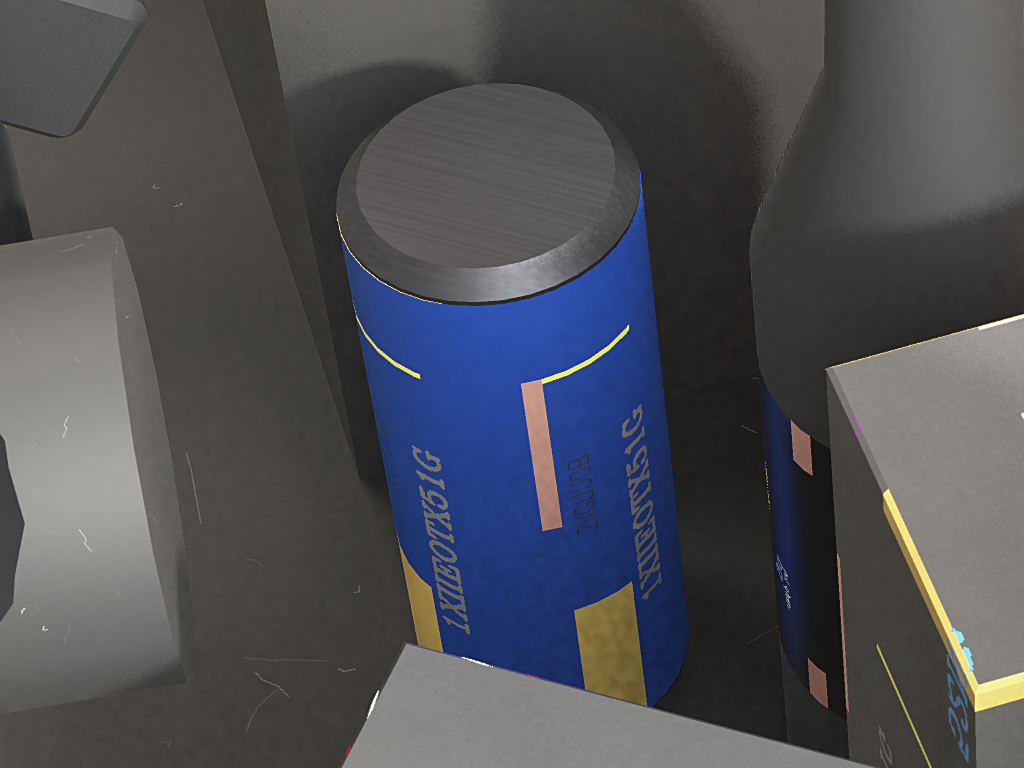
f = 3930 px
* **the can at (520, 385) depth estimate:** 67.8 cm
* **the surface at (422, 83) depth estimate:** 73.7 cm
* **the surface at (32, 170) depth estimate:** 88.2 cm
* **the surface at (589, 36) depth estimate:** 73.9 cm
* **the surface at (356, 379) depth estimate:** 78.9 cm
* **the surface at (523, 661) depth estimate:** 73.5 cm
